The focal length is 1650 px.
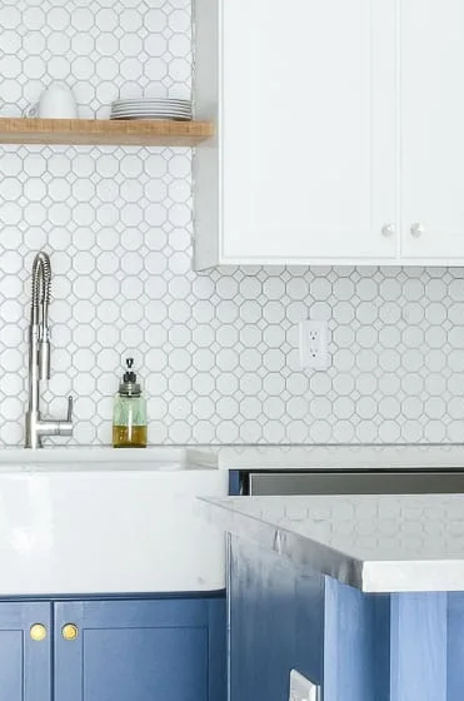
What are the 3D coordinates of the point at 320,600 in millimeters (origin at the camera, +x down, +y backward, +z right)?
(278, -1835, 99)

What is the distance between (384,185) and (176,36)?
738mm

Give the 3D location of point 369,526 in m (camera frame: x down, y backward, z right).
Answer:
(0.20, -1.92, 0.16)

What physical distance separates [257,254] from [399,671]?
240cm

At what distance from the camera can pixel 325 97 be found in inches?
159

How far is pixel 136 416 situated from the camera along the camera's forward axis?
165 inches

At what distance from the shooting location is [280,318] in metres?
4.39

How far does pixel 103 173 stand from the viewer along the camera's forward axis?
14.2 ft

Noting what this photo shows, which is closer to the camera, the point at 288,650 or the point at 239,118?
the point at 288,650

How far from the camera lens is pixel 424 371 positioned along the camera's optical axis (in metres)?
4.45

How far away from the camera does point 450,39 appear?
4110mm

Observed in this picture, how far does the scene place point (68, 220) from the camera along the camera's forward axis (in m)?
4.31

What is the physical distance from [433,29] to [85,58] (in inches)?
35.2

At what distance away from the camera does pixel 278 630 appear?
207cm

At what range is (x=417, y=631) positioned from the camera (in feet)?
5.45

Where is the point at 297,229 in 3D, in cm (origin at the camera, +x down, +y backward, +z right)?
(-29, -401, 15)

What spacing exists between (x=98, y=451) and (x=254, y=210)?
27.9 inches

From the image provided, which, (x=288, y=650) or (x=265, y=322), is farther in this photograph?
(x=265, y=322)

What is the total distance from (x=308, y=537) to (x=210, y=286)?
103 inches

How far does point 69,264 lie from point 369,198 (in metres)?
0.81
